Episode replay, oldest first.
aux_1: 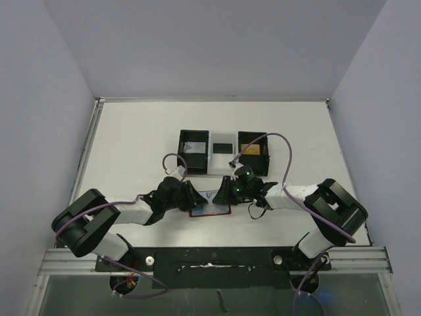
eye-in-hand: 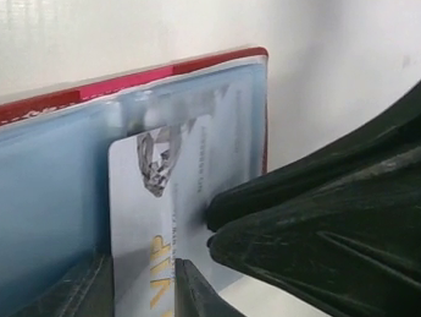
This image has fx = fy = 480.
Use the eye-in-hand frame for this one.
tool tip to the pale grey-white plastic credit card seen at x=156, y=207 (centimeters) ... 2
